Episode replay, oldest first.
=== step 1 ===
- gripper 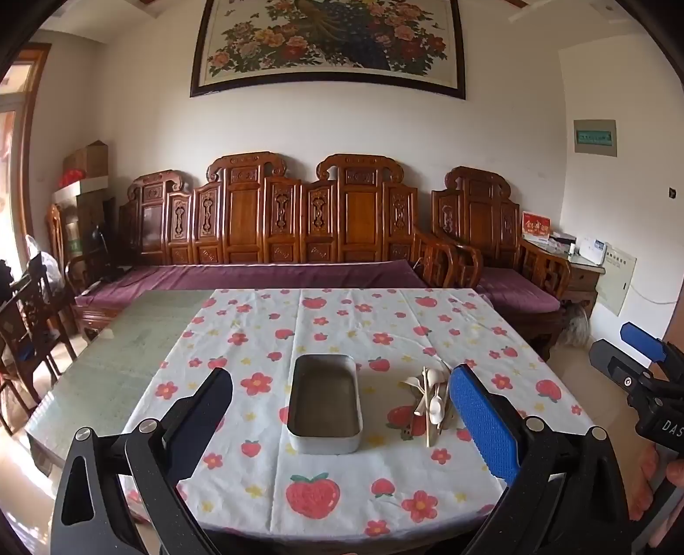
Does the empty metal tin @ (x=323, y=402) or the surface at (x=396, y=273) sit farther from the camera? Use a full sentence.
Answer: Depth comparison of the empty metal tin @ (x=323, y=402) and the surface at (x=396, y=273): the farther is the surface at (x=396, y=273).
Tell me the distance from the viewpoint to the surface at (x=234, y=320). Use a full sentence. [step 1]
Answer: The camera is separated from the surface at (x=234, y=320) by 29.6 inches.
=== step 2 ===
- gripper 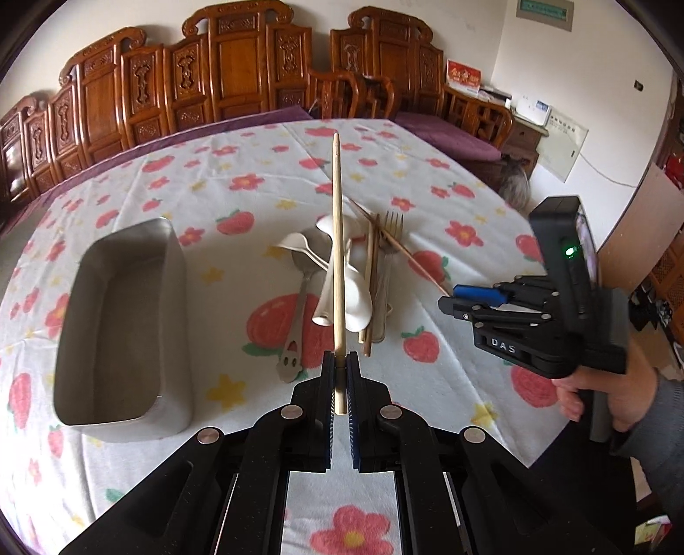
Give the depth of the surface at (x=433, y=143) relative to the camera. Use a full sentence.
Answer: In this image, the depth of the surface at (x=433, y=143) is roughly 34.9 inches.
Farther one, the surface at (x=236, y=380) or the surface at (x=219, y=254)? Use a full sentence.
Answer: In terms of distance to the camera, between the surface at (x=236, y=380) and the surface at (x=219, y=254) the larger belongs to the surface at (x=219, y=254).
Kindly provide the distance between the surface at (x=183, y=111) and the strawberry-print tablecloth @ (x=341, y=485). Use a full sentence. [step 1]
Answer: As the crow flies, the surface at (x=183, y=111) to the strawberry-print tablecloth @ (x=341, y=485) is 81.2 inches.
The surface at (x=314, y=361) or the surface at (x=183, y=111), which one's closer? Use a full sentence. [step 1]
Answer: Out of the surface at (x=183, y=111) and the surface at (x=314, y=361), closest to the camera is the surface at (x=314, y=361).
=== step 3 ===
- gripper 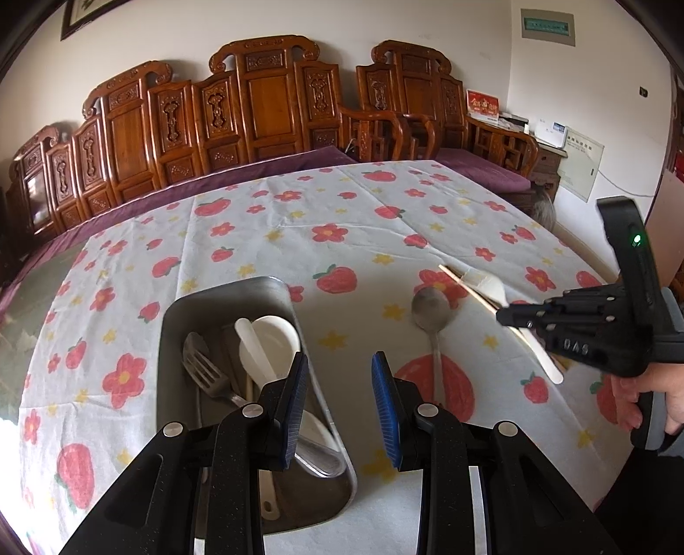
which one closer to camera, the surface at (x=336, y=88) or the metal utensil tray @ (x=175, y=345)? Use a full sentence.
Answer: Comparing how far the surface at (x=336, y=88) and the metal utensil tray @ (x=175, y=345) are from the camera, the nearer is the metal utensil tray @ (x=175, y=345).
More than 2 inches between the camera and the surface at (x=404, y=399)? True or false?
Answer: true
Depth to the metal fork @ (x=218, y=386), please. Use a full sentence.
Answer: The range from the camera to the metal fork @ (x=218, y=386) is 8.2 inches.
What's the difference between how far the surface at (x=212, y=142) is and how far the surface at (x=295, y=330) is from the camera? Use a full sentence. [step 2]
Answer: How much farther the surface at (x=212, y=142) is than the surface at (x=295, y=330) from the camera: 11.4 inches.
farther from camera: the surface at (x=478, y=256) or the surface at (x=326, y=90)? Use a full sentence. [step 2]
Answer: Between the surface at (x=478, y=256) and the surface at (x=326, y=90), the more distant from the lens is the surface at (x=326, y=90).
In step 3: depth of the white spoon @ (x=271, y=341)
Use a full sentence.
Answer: Relative to the camera, the white spoon @ (x=271, y=341) sits at a depth of 8.8 inches.
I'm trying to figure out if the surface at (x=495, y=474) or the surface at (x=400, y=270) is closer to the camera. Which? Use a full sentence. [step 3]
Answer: For the surface at (x=495, y=474) versus the surface at (x=400, y=270), closer to the camera is the surface at (x=495, y=474).
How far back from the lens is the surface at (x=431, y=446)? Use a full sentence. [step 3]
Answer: Measured from the camera, the surface at (x=431, y=446) is 2.3 inches away.
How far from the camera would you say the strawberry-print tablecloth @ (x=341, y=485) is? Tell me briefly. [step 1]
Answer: The strawberry-print tablecloth @ (x=341, y=485) sits 12.5 inches from the camera.
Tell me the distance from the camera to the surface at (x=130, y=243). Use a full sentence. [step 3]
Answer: The camera is separated from the surface at (x=130, y=243) by 16.5 inches.
